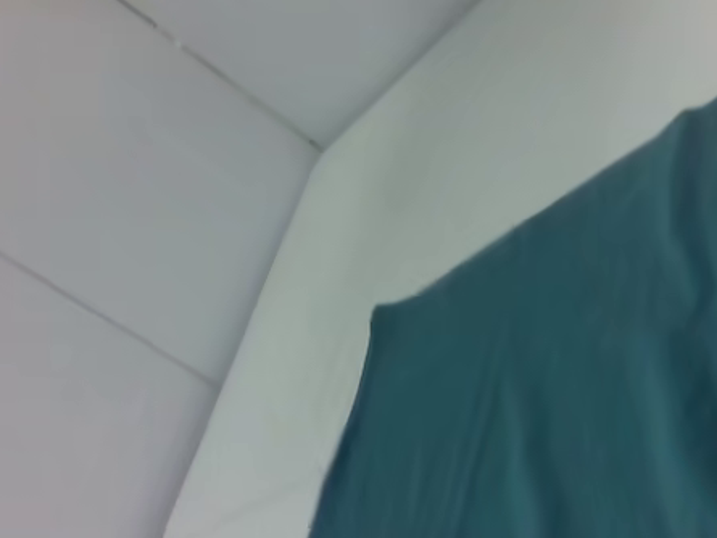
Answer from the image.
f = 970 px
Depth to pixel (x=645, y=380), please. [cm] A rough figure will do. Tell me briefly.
That's 48 centimeters.
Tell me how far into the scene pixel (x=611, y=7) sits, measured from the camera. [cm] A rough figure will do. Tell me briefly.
Looks like 78 centimeters.
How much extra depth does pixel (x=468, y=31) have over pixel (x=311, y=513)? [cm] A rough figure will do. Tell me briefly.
It's 36 centimeters farther away.
